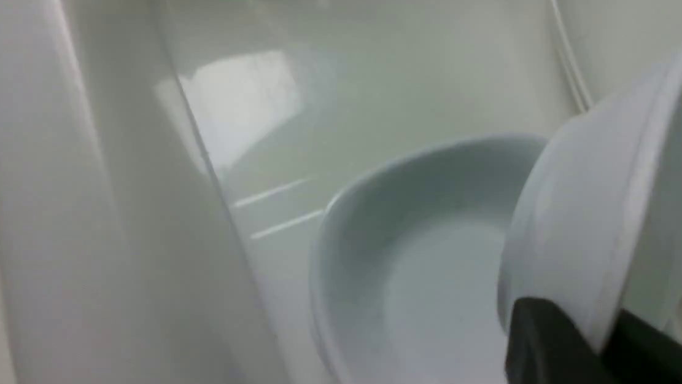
Please compare the dish at 598,211 and the spot at pixel 285,16 and say which is nearer to the camera. -> The dish at 598,211.
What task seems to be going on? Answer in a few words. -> Moving white dishes
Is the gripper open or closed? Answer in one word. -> Closed
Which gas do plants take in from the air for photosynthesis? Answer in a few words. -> Carbon dioxide
Where along the depth axis is the spot at pixel 382,124, counting from the camera in meters? -> 0.284 m.
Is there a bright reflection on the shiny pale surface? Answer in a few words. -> Yes, near the upper left
